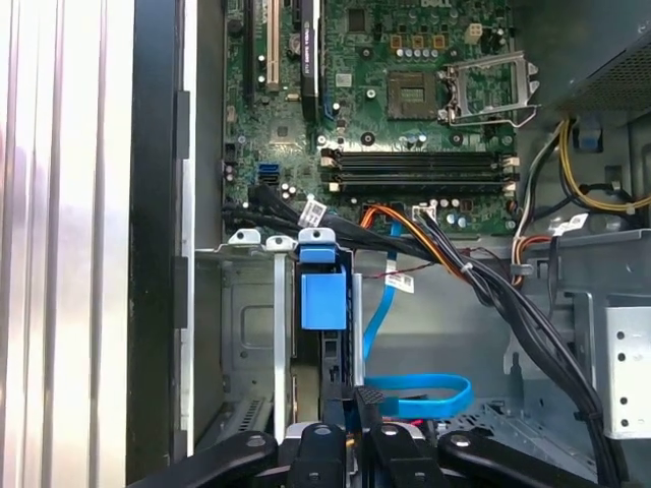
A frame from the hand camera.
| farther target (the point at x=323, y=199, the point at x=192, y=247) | The point at x=323, y=199 |
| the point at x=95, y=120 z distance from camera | 13.9 inches |
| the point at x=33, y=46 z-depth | 14.1 inches |
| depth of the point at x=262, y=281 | 13.6 inches |
